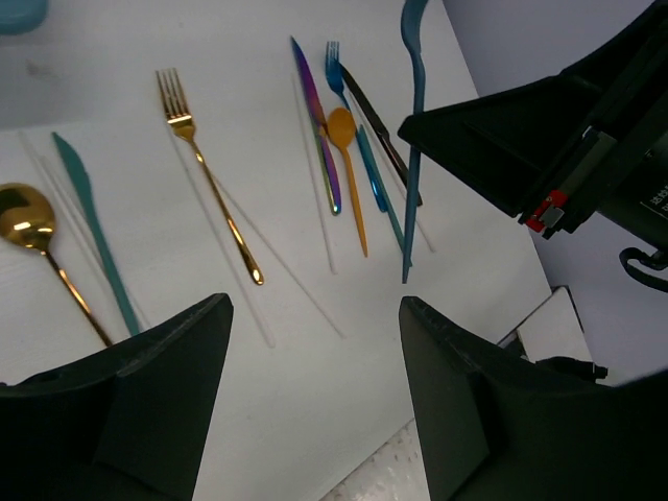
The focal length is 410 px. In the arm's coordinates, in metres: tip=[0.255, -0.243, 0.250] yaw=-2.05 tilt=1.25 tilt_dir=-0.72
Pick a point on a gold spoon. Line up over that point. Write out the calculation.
Gold spoon: at (26, 213)
Going straight down, the gripper lands at: (158, 342)
Offset right in the picture ≈ -0.104 m
Offset up in the picture ≈ 0.085 m
Picture right, in the arm's axes = (cos(yaw), sin(yaw)) = (cos(-2.05), sin(-2.05)) = (-0.461, -0.887)
Picture up, in the arm's axes = (-sin(yaw), cos(yaw)) = (0.887, -0.461)
Move = offset right × picture right + offset up × picture up = -0.104 × (-0.461, -0.887) + 0.085 × (0.887, -0.461) = (0.123, 0.053) m
New position = tip + move = (0.255, -0.243) + (0.123, 0.053) = (0.378, -0.190) m
Length of the move = √(0.123² + 0.053²) = 0.134 m
Already lined up (within 0.02 m)? 0.134 ≥ 0.02, so no
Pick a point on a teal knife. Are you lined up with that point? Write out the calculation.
Teal knife: at (75, 167)
Going straight down, the gripper lands at: (158, 342)
Offset right in the picture ≈ -0.081 m
Offset up in the picture ≈ 0.132 m
Picture right, in the arm's axes = (cos(yaw), sin(yaw)) = (cos(-2.05), sin(-2.05)) = (-0.461, -0.887)
Picture up, in the arm's axes = (-sin(yaw), cos(yaw)) = (0.887, -0.461)
Move = offset right × picture right + offset up × picture up = -0.081 × (-0.461, -0.887) + 0.132 × (0.887, -0.461) = (0.154, 0.011) m
New position = tip + move = (0.255, -0.243) + (0.154, 0.011) = (0.409, -0.232) m
Length of the move = √(0.154² + 0.011²) = 0.154 m
Lined up (within 0.02 m)? 0.154 ≥ 0.02, so no
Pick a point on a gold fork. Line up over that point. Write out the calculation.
Gold fork: at (177, 112)
Going straight down, the gripper lands at: (158, 342)
Offset right in the picture ≈ -0.012 m, ignoring height (the point only appears right of the landing spot because of the viewpoint)
Offset up in the picture ≈ 0.207 m
Picture right, in the arm's axes = (cos(yaw), sin(yaw)) = (cos(-2.05), sin(-2.05)) = (-0.461, -0.887)
Picture up, in the arm's axes = (-sin(yaw), cos(yaw)) = (0.887, -0.461)
Move = offset right × picture right + offset up × picture up = -0.012 × (-0.461, -0.887) + 0.207 × (0.887, -0.461) = (0.189, -0.085) m
New position = tip + move = (0.255, -0.243) + (0.189, -0.085) = (0.444, -0.328) m
Length of the move = √(0.189² + (-0.085)²) = 0.207 m
Already lined up (within 0.02 m)? 0.207 ≥ 0.02, so no
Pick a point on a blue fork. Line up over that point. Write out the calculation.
Blue fork: at (332, 68)
Going straight down, the gripper lands at: (158, 342)
Offset right in the picture ≈ 0.155 m
Offset up in the picture ≈ 0.335 m
Picture right, in the arm's axes = (cos(yaw), sin(yaw)) = (cos(-2.05), sin(-2.05)) = (-0.461, -0.887)
Picture up, in the arm's axes = (-sin(yaw), cos(yaw)) = (0.887, -0.461)
Move = offset right × picture right + offset up × picture up = 0.155 × (-0.461, -0.887) + 0.335 × (0.887, -0.461) = (0.226, -0.292) m
New position = tip + move = (0.255, -0.243) + (0.226, -0.292) = (0.481, -0.535) m
Length of the move = √(0.226² + (-0.292)²) = 0.369 m
Already lined up (within 0.02 m)? 0.369 ≥ 0.02, so no
